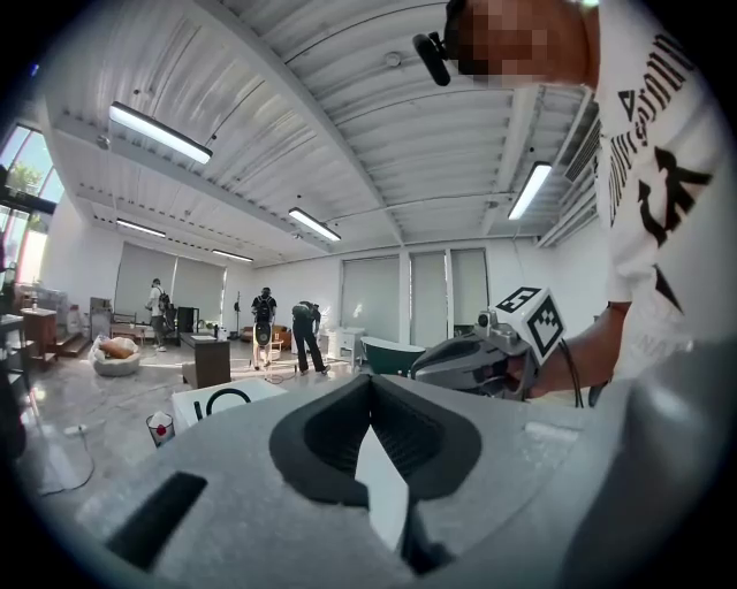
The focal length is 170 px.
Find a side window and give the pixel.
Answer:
(19, 194)

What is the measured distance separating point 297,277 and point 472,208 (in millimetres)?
4655

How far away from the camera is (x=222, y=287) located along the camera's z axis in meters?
4.75

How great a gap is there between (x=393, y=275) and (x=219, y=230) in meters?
4.30

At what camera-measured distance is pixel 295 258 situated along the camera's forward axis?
493.7 cm

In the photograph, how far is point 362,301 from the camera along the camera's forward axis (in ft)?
14.14

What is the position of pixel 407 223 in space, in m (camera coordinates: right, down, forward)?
(0.768, -1.342, 3.282)

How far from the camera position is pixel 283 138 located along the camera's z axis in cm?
136.0

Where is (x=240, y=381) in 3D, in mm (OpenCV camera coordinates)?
(-1092, 772, 1184)

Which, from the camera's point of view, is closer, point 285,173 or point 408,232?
point 285,173

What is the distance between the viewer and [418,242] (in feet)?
11.98

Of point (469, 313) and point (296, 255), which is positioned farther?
point (296, 255)

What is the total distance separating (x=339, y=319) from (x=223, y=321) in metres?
3.98

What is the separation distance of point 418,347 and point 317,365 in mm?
1951

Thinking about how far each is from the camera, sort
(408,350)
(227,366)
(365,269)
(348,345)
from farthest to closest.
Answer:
(365,269) → (348,345) → (408,350) → (227,366)

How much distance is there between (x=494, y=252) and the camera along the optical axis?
316.7 centimetres

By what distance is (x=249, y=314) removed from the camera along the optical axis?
5.33 m

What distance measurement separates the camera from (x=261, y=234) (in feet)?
11.84
